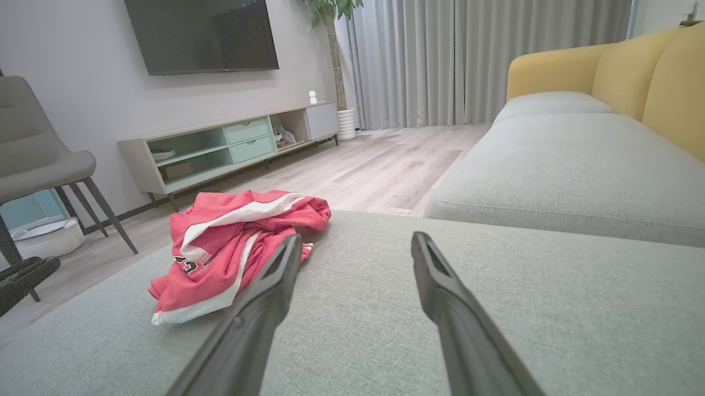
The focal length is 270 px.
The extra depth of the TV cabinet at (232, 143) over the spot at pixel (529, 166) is 1462 millimetres.
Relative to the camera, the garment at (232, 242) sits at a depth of 303 millimetres.
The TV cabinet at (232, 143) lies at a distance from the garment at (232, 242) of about 2019 millimetres.
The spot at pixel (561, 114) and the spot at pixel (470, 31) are 2426 millimetres apart.
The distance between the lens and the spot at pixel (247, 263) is 299 millimetres.
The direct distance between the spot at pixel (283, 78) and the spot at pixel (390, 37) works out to 1553 millimetres.
